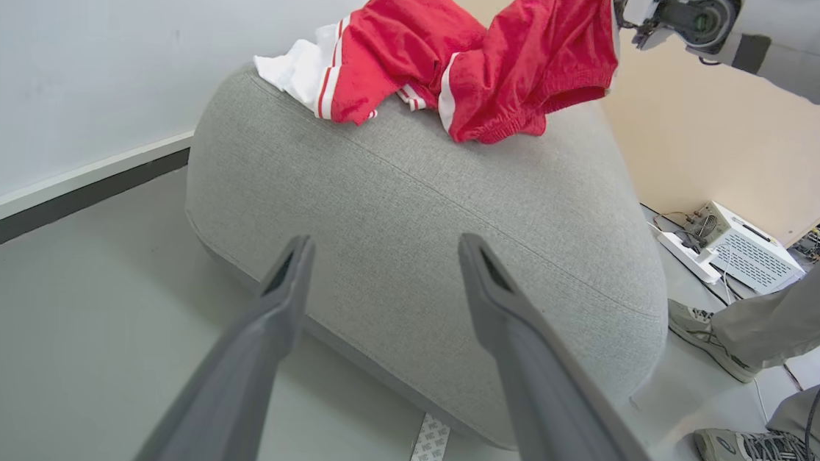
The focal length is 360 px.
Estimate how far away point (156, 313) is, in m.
0.475
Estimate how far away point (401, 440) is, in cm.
47.3
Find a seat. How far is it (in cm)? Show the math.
Location: (421, 215)
Opposite edges: (231, 75), (662, 354)
Apparent size = sqrt((662 - 231)^2 + (354 - 75)^2) = 513 px
True size: about 51.6 cm
Distance from the camera = focal length * true size / apparent size = 360 * 51.6 / 513 = 36.2 cm
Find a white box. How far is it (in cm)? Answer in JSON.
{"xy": [744, 253], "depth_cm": 121.2}
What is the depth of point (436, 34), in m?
0.362
